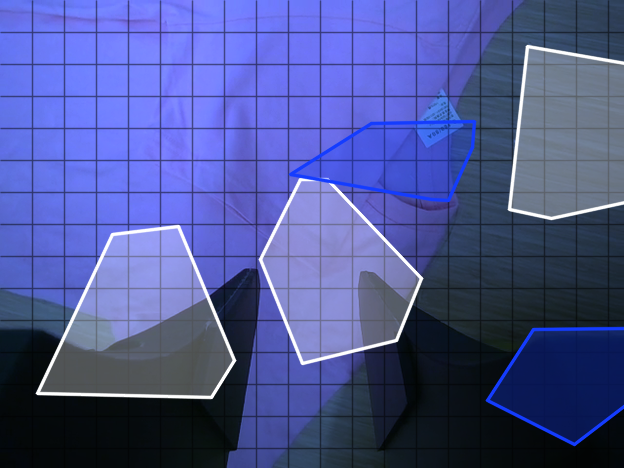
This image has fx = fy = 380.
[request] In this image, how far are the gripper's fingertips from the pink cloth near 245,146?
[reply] About 0.176 m
